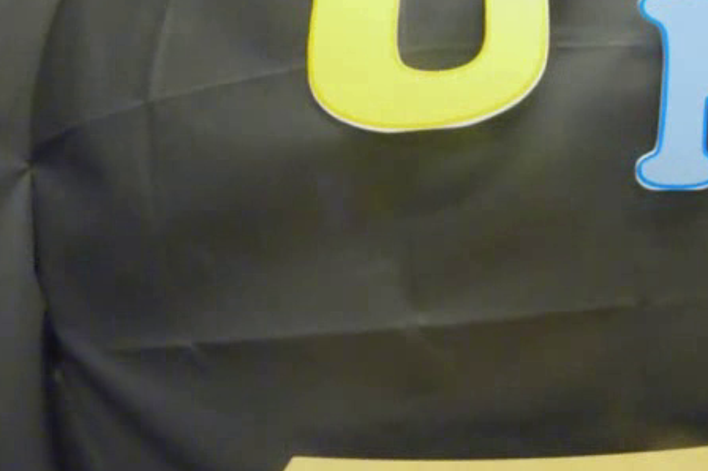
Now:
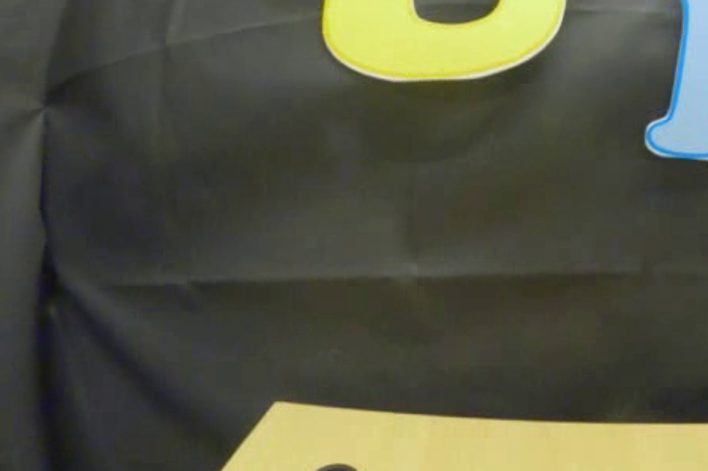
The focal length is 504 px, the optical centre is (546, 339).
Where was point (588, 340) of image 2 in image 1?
[596, 374]
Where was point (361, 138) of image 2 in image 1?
[356, 190]
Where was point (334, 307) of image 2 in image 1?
[343, 359]
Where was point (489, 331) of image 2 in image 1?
[498, 372]
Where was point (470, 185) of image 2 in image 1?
[468, 232]
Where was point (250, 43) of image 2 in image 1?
[236, 98]
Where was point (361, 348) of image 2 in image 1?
[373, 397]
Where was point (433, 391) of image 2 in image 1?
[448, 434]
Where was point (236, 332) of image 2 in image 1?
[246, 388]
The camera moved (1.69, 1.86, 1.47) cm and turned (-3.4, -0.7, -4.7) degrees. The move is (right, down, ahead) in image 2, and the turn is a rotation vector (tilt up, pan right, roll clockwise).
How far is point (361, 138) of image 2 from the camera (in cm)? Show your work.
Match in image 1: (356, 190)
Lens distortion: too large to triangulate
Estimated depth ≈ 55.1 cm
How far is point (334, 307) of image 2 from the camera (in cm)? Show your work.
Match in image 1: (343, 359)
Lens distortion: too large to triangulate
Estimated depth ≈ 63.9 cm
